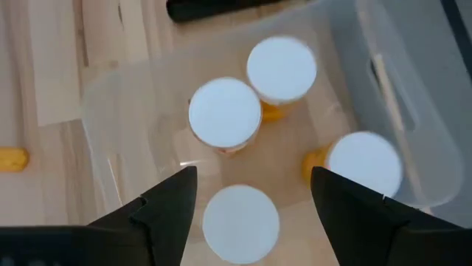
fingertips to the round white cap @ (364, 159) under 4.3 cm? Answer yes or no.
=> No.
